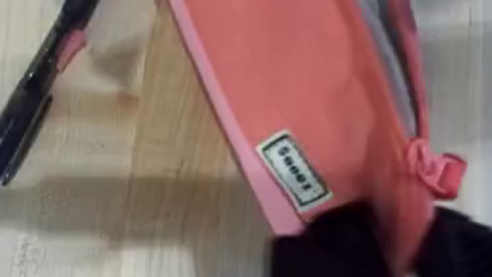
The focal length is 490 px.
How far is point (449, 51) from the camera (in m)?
0.286
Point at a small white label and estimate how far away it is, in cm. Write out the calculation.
Pixel: (300, 181)
Edges: (270, 138), (316, 205)
Size in the image = √((316 - 270)² + (205 - 138)²) = 81 px
Physical size ≈ 3.3 cm
Distance from the camera = focal length × physical size / size in the image = 490 × 3.3 / 81 = 20.0 cm
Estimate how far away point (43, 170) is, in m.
0.230
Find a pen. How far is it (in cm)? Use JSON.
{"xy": [18, 125], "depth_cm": 22.4}
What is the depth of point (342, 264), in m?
0.153
